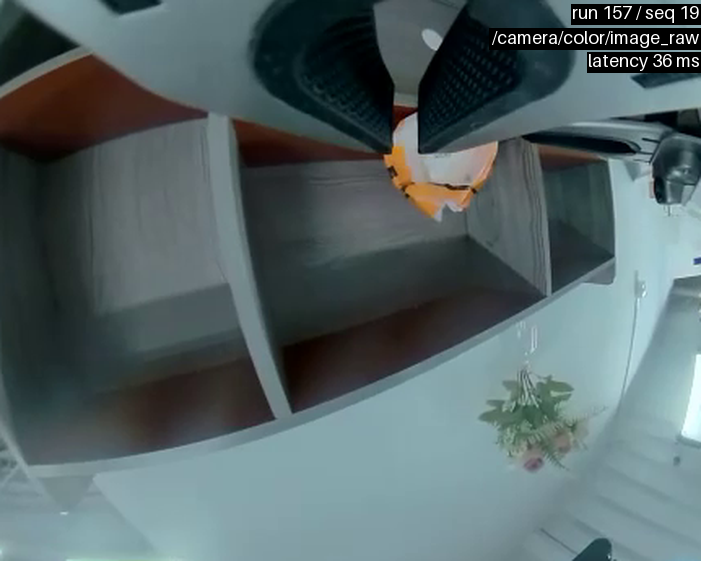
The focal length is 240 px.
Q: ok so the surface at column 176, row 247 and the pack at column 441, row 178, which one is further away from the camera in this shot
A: The surface at column 176, row 247.
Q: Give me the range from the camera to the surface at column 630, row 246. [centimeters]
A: 67.0 centimetres.
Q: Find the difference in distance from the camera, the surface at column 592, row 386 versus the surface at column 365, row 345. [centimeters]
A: 39.2 centimetres.
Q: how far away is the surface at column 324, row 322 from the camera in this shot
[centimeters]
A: 29.3 centimetres.
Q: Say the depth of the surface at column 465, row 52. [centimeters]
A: 5.6 centimetres.
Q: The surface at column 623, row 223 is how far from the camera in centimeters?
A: 62.2 centimetres.
